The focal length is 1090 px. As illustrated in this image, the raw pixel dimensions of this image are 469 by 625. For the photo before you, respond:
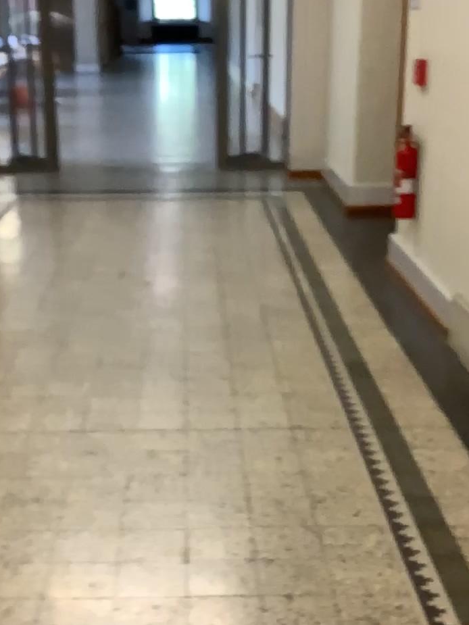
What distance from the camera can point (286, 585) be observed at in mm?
3013

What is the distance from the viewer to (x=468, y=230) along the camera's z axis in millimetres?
4839

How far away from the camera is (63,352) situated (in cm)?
496

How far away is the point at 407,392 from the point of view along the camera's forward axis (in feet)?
14.6

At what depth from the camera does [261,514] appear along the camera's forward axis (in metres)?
3.44

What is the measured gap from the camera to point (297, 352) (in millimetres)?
4944

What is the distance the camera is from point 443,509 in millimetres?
3469

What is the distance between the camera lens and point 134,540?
3264 mm
